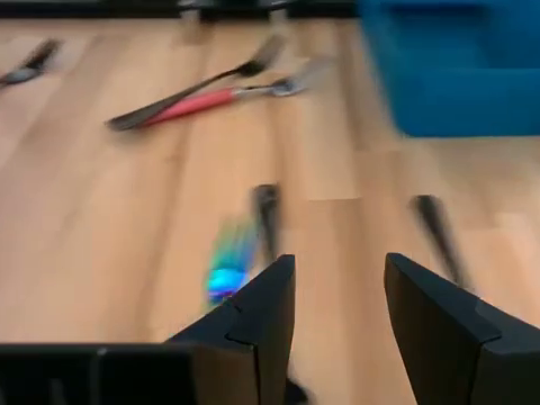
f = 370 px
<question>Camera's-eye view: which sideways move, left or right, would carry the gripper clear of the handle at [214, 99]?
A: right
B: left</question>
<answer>A</answer>
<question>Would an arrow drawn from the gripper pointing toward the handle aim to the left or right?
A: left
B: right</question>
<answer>A</answer>
